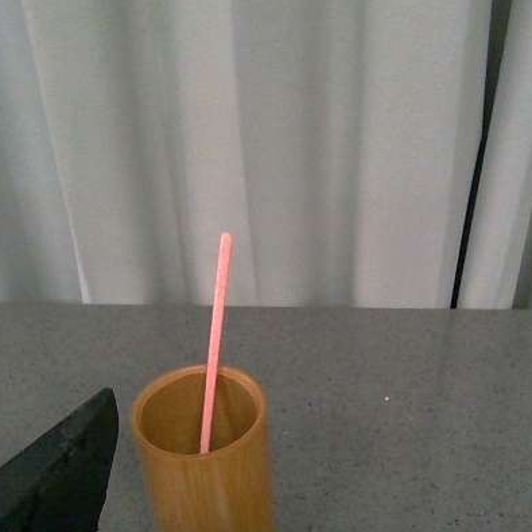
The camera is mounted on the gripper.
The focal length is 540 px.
**Looking at this photo, what's the depth of the cup in inches?**
11.8 inches

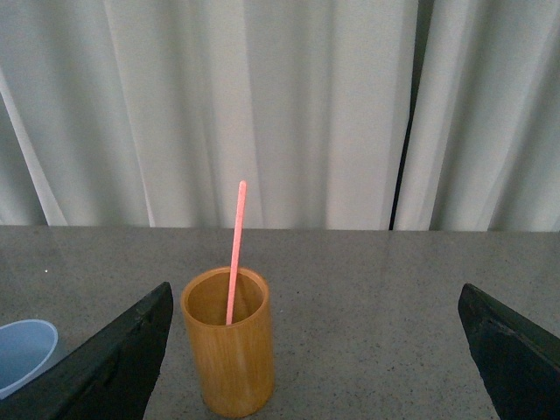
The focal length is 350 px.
**Looking at this photo, what's the depth of the cup at (232, 354) in inches?**
11.8 inches

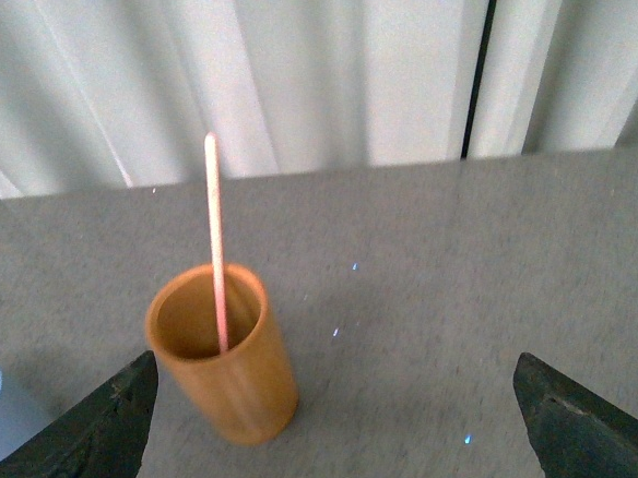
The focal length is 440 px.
**Looking at this photo, what's the depth of the cup at (243, 389) in inches?**
10.9 inches

